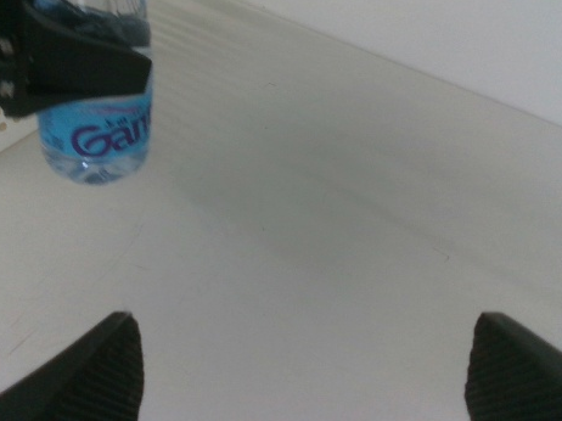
Do we move right or left to line up with the bottle?

left

how far forward must the claw go to be level with the bottle

about 181 mm

In the end effector frame, what up/down move lines me up with the bottle?

6 mm up

